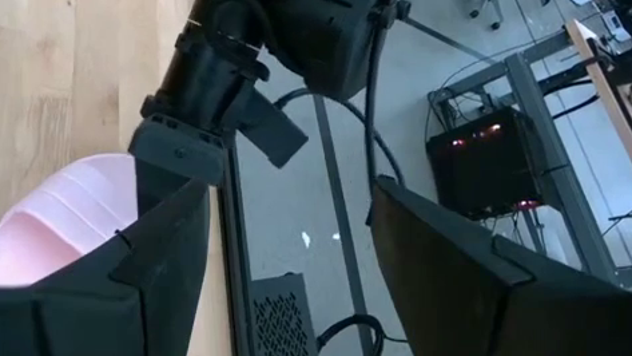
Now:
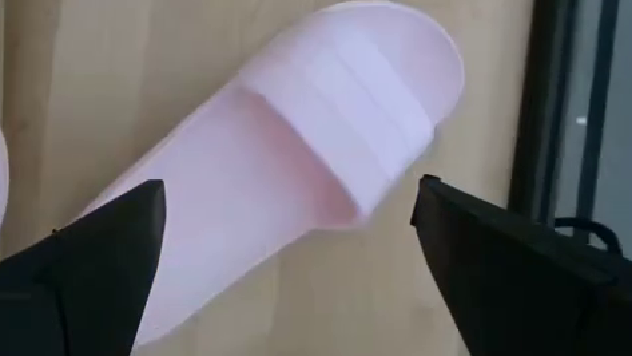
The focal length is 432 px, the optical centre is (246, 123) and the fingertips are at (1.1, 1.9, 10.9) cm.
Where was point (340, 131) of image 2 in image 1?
[87, 232]
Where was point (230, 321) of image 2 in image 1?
out of view
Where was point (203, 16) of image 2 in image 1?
out of view
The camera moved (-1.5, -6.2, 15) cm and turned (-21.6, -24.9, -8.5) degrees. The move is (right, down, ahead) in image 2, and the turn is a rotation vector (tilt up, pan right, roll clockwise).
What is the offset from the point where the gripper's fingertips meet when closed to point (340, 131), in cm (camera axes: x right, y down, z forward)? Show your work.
Match in image 1: (87, 232)
Lens distortion: small
With the camera's turn undone = (87, 232) rotated by (21.6, 24.9, 8.5) degrees = (282, 54)
Shift in y = 54 - 131 = -77 px
Pixels from centre = 54 - 123 = -69 px
Depth = (focal length * move down - pixels from centre * move ahead) / shift = (432 * (-6.2) - (-69) * 15) / (-77) = (-2678.4 - (-1035)) / (-77) = -1643.4 / (-77) = 21.3 cm
Right of the camera = (x - centre x) * depth / focal length = (340 - 246) * 21.3 / 432 = 4.6 cm
Down from the camera = (y - centre y) * depth / focal length = (131 - 123) * 21.3 / 432 = 0.4 cm
From the fingertips = (right, down, depth) - fingertips = (4.6, 0.4, 21.3) - (1.1, 1.9, 10.9) = (3.5, -1.5, 10.4) cm
Between the fingers? no
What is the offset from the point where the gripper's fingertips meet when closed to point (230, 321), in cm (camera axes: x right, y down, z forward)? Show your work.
Match in image 1: out of view, so can't triangulate
Depth ≈ 24.7 cm
Right of the camera = (x - centre x) * depth / focal length = (230 - 246) * 24.7 / 432 = -0.9 cm
Down from the camera = (y - centre y) * depth / focal length = (321 - 123) * 24.7 / 432 = 11.3 cm
From the fingertips = (right, down, depth) - fingertips = (-0.9, 11.3, 24.7) - (1.1, 1.9, 10.9) = (-2.0, 9.4, 13.8) cm
Between the fingers? no
